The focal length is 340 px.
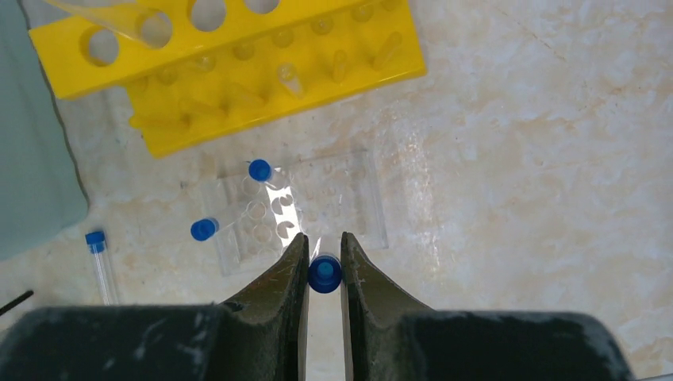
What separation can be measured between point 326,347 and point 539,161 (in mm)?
248

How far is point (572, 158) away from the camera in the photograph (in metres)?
0.29

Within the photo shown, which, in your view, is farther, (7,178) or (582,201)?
(582,201)

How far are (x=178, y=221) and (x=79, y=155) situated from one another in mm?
99

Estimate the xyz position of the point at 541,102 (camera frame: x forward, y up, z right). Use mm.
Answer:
(282, 75, 170)

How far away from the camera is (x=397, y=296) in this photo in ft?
0.27

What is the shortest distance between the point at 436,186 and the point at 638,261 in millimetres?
196

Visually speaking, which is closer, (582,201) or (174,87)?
(174,87)

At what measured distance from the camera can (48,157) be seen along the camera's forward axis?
255 millimetres

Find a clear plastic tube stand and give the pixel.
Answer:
[318, 199]

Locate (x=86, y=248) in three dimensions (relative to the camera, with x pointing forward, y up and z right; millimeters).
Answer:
(300, -50, -221)

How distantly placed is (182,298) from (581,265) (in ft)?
1.17

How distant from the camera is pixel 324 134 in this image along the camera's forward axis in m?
0.29

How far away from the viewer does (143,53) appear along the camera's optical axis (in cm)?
19.0

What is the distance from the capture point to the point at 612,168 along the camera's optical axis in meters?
0.29

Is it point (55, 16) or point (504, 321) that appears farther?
point (55, 16)

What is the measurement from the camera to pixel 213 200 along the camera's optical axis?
0.29m

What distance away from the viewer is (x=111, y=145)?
0.940 feet

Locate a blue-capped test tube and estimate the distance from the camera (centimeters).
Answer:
[101, 267], 30.2 centimeters
